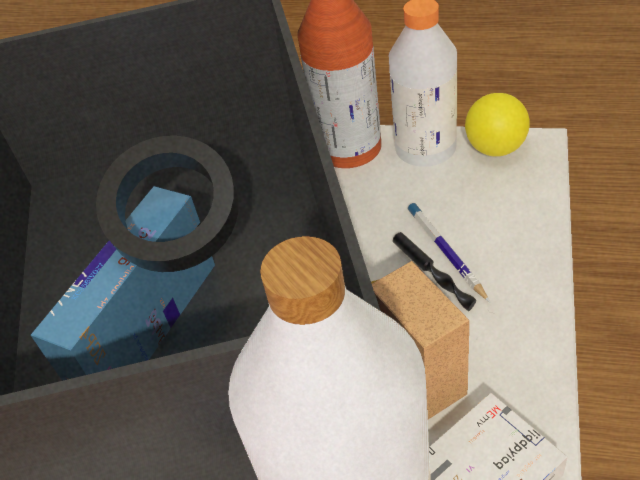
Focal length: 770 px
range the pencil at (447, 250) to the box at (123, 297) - 27.8 centimeters
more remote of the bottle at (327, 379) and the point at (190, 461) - the point at (190, 461)
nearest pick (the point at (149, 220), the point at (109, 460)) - the point at (109, 460)
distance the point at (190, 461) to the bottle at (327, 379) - 25.2 centimeters
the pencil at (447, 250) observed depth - 67.8 centimeters
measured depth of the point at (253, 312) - 66.6 centimeters
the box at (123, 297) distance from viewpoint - 59.1 centimeters
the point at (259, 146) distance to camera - 81.4 centimeters
